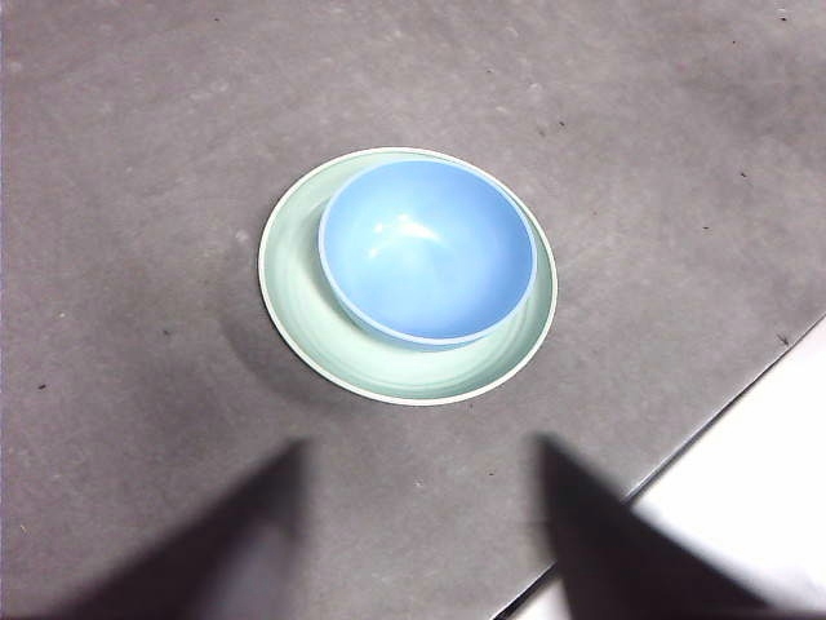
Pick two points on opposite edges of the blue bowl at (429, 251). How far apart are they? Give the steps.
True span: about 14.0 cm
Opposite edges: (320, 254), (536, 254)
Span in the image = 536 - 320 = 216 px
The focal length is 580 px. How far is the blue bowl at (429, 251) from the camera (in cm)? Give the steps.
Distance from the camera = focal length * true span / span in the image = 580 * 14.0 / 216 = 37.6 cm
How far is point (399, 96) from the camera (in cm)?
49.6
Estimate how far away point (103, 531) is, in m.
0.31
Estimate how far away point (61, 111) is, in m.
0.43
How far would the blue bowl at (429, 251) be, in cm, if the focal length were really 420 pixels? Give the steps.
Distance from the camera = focal length * true span / span in the image = 420 * 14.0 / 216 = 27.2 cm
